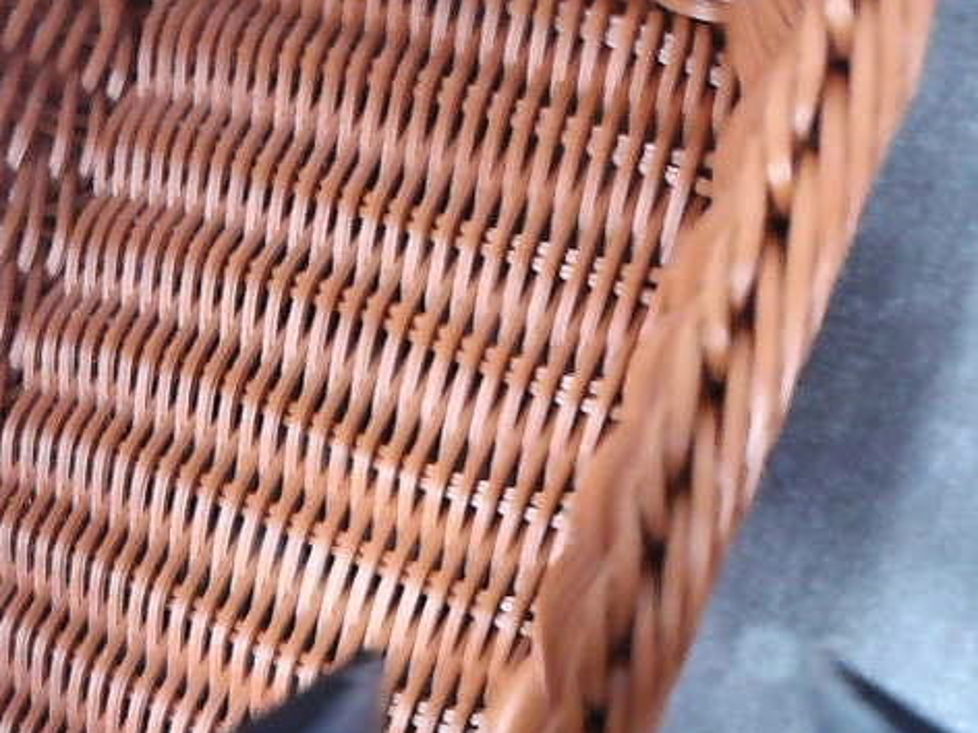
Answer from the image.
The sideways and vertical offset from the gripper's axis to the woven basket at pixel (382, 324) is 5 cm to the left and 4 cm up.
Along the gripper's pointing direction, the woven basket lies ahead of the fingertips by 7 cm.
